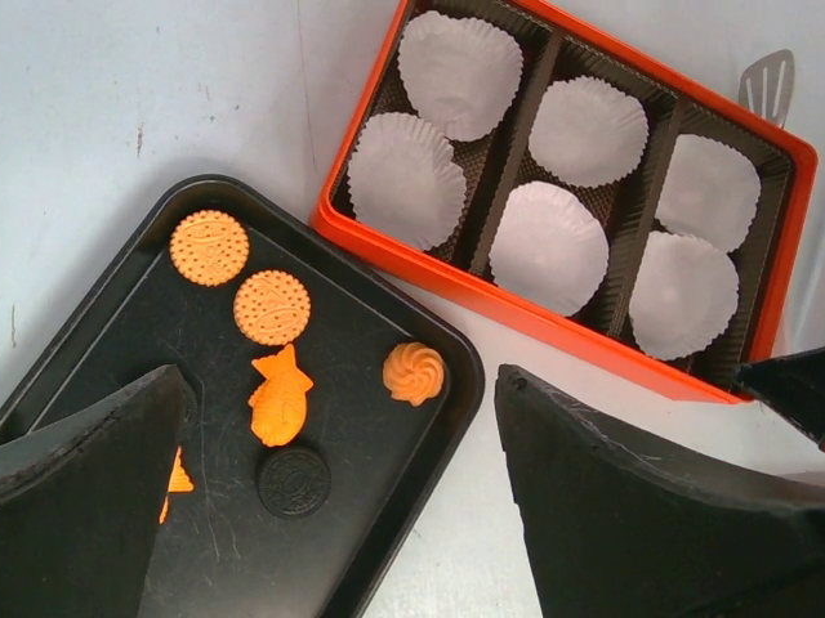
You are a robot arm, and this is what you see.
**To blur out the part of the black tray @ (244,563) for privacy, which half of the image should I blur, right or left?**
left

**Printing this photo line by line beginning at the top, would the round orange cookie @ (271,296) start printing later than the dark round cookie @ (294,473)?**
no

